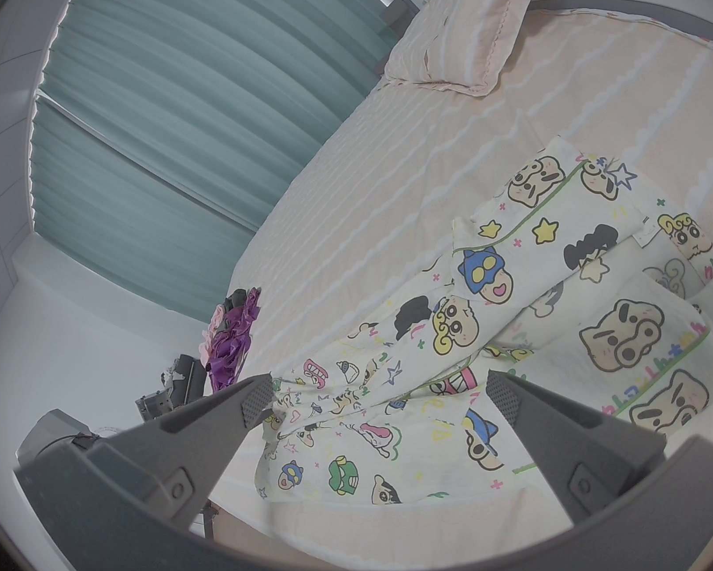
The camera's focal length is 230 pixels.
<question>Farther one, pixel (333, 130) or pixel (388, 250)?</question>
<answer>pixel (333, 130)</answer>
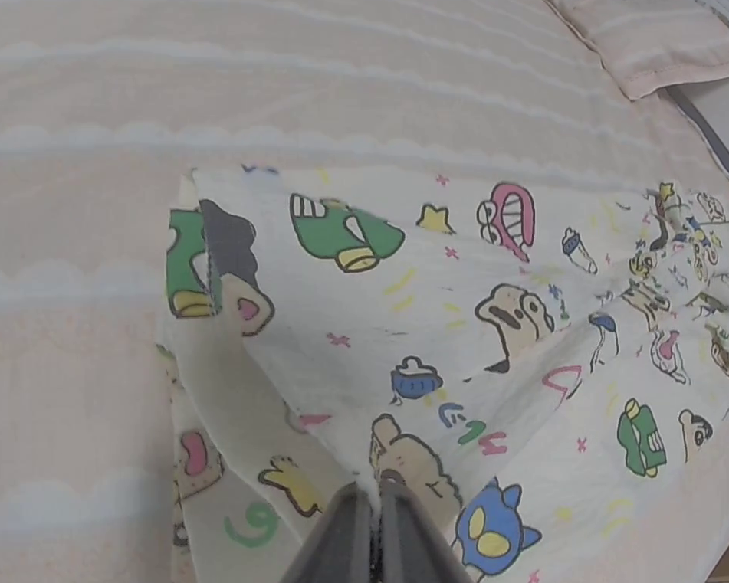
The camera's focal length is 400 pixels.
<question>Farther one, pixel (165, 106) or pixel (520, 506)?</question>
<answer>pixel (165, 106)</answer>
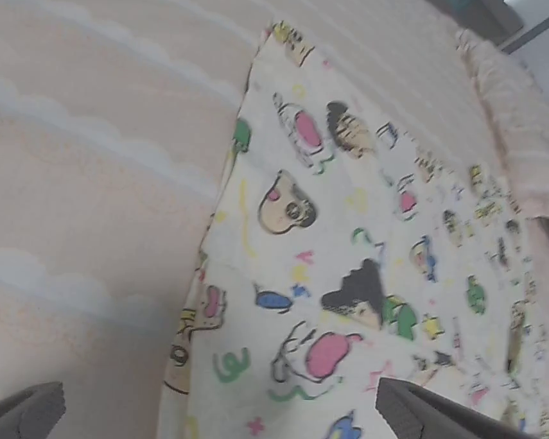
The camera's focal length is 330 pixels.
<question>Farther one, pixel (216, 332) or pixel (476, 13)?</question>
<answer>pixel (476, 13)</answer>
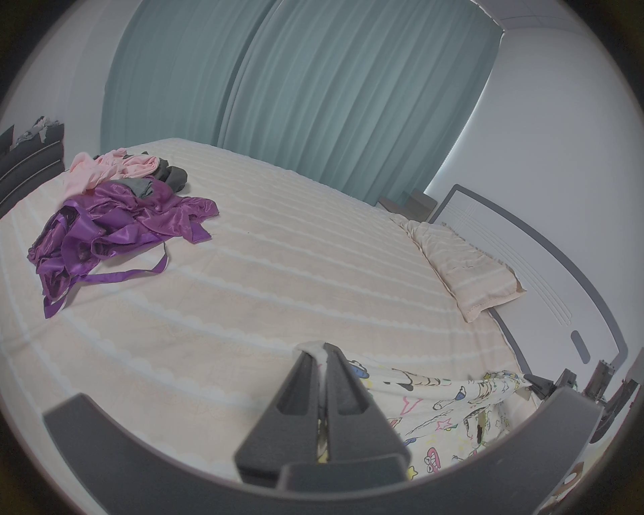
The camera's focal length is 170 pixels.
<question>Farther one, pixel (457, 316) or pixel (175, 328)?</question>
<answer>pixel (457, 316)</answer>
